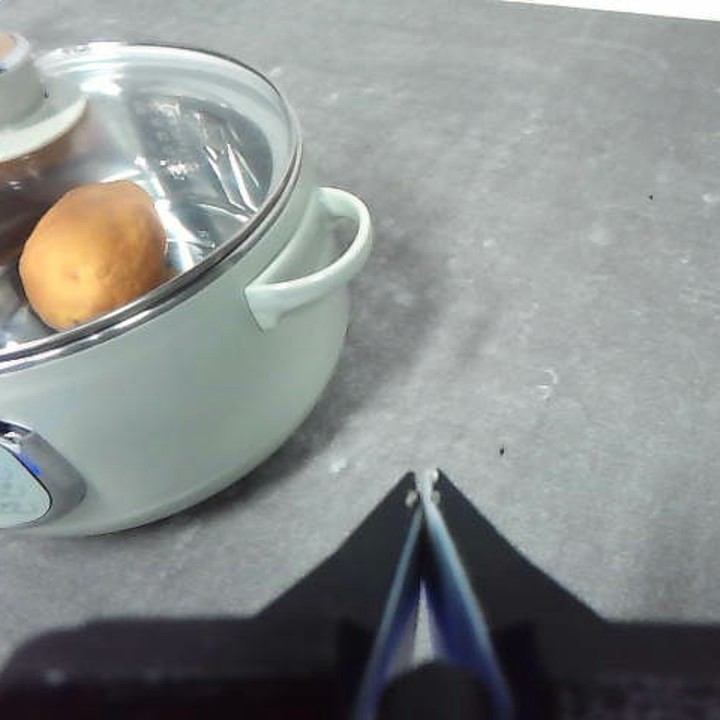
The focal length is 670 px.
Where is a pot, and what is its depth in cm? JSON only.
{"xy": [129, 390], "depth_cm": 25.9}
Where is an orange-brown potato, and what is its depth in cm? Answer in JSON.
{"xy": [95, 252], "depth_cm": 32.5}
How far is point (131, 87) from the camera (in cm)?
37.0
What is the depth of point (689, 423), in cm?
35.3
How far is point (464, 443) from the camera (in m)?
0.357
